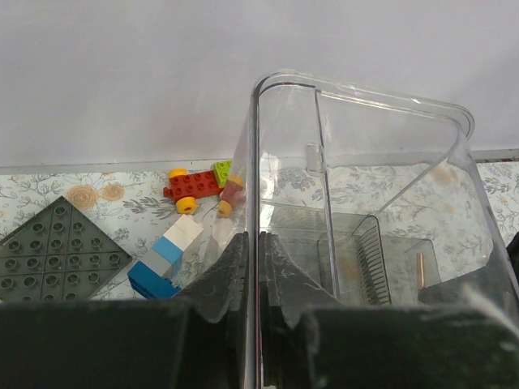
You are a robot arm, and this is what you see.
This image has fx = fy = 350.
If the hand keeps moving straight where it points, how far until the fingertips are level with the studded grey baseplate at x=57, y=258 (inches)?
5.2 inches

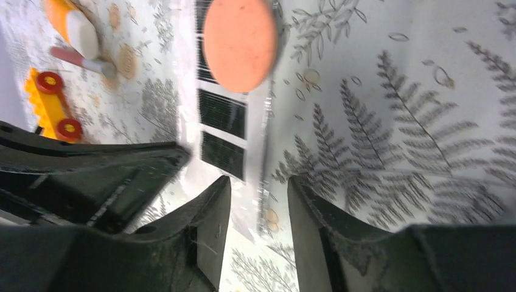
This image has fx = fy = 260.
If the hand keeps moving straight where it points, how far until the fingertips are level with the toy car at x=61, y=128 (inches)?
5.6 inches

